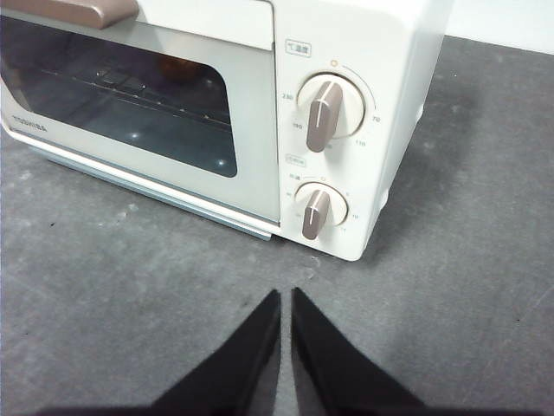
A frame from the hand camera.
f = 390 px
[INFO] point [352, 66] range from camera: 0.181 m.
[INFO] camera depth of point [202, 61]: 0.220 m.
[INFO] depth of point [227, 19]: 0.192 m.
[INFO] distance point [352, 66] to point [369, 91]: 0.014 m.
[INFO] line length point [202, 61] to point [460, 377]: 0.254 m.
